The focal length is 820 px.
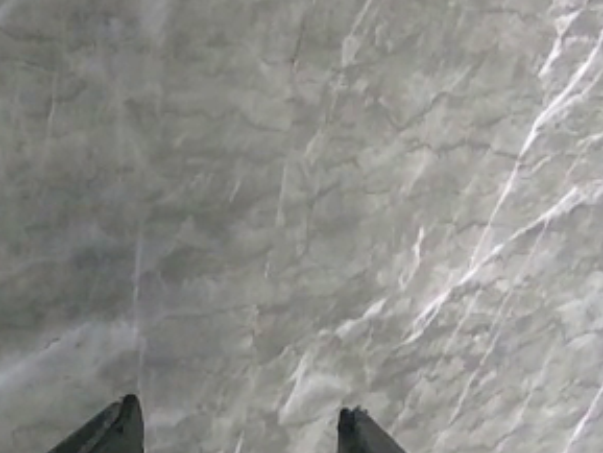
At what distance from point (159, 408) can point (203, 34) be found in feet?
0.31

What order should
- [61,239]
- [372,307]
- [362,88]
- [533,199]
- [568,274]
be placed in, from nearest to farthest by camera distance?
1. [61,239]
2. [362,88]
3. [372,307]
4. [533,199]
5. [568,274]

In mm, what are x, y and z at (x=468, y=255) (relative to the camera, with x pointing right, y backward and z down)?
(52, -259, 10)

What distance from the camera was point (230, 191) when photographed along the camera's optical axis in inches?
8.08

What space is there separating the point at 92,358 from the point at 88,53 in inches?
2.79

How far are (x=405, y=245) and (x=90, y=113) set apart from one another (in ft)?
0.34

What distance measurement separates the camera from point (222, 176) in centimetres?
20.3

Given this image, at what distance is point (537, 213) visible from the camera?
27.2cm

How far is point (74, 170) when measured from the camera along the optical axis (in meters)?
0.18

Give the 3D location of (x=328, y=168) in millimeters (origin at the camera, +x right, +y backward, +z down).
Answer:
(7, -220, -15)

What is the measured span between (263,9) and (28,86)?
0.06 m

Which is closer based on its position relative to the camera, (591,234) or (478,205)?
(478,205)

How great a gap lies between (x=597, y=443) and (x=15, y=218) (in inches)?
10.16

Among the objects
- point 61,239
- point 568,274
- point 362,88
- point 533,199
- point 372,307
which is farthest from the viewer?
point 568,274

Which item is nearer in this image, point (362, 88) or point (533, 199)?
point (362, 88)

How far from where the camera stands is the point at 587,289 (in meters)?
0.30

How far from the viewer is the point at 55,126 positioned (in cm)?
17.7

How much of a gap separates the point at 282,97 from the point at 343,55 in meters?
0.02

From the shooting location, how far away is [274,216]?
21.4 cm

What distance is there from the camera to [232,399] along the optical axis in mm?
222

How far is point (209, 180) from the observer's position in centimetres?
20.1

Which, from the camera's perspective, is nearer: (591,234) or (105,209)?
(105,209)

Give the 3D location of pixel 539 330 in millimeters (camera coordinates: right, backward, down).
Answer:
(84, -290, 37)
